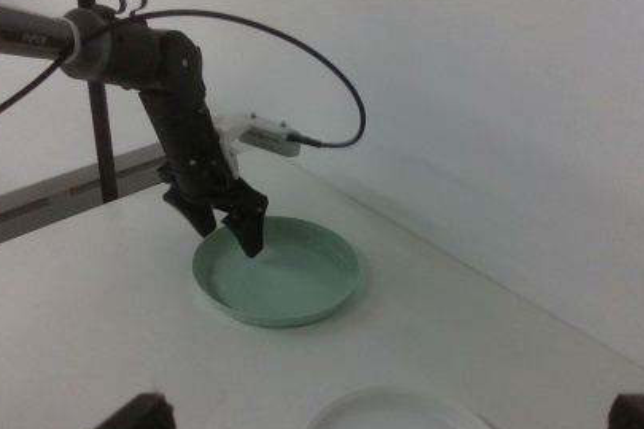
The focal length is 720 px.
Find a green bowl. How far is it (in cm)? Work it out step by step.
Pixel: (279, 289)
Edges: (194, 271), (360, 271)
Span in pixels = 360 - 194 = 166 px
True span ≈ 18.0 cm
Distance = focal length × true span / span in pixels = 720 × 18.0 / 166 = 78.1 cm
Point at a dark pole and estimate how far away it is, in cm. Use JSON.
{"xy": [105, 162], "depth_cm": 87.8}
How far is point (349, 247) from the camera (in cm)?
82.2
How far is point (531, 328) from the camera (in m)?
0.758
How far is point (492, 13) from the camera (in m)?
0.679
